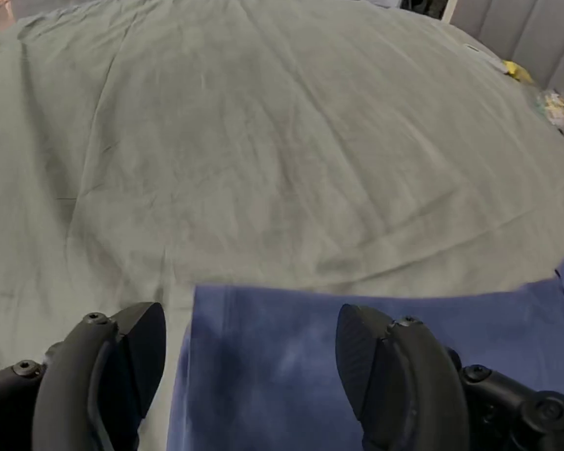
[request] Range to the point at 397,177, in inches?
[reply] around 8.5 in
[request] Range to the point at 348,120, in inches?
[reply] around 9.7 in
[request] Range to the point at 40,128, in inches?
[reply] around 6.8 in
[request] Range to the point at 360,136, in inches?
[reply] around 9.3 in
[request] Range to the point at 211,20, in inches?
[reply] around 13.9 in
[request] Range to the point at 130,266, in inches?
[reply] around 5.4 in
